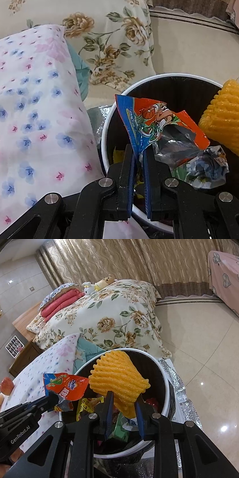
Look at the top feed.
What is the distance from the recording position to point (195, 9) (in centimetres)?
149.4

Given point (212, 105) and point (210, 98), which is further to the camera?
point (210, 98)

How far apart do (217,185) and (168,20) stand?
1.566m

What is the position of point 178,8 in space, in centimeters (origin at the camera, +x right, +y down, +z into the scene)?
(61.4, -118.2, 152.5)

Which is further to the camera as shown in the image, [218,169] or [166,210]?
[218,169]

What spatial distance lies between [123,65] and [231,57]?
36.50 inches

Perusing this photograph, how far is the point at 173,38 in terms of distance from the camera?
1.174 metres

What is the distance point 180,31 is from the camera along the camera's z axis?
1253 mm

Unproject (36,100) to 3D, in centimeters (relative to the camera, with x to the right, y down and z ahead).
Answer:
(-8.8, -1.8, 17.1)

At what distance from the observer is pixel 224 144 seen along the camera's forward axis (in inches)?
5.90

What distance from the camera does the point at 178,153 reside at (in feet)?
0.360

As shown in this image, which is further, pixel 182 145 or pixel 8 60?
pixel 8 60

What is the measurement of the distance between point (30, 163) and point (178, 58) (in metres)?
1.075

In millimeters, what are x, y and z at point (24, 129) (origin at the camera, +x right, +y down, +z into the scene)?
(-91, 11, 152)

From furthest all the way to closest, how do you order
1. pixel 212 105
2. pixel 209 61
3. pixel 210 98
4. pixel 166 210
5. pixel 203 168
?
pixel 209 61 > pixel 210 98 > pixel 203 168 > pixel 212 105 > pixel 166 210

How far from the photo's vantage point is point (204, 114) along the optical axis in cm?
15.1

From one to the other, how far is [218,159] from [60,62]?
23.8 cm

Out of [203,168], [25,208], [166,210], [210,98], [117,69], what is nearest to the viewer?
[166,210]

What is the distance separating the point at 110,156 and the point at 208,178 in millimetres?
132

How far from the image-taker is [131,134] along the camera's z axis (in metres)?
0.109

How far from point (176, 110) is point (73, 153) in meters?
0.181

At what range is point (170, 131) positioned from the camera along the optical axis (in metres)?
0.113

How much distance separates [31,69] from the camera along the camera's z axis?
19.7 centimetres
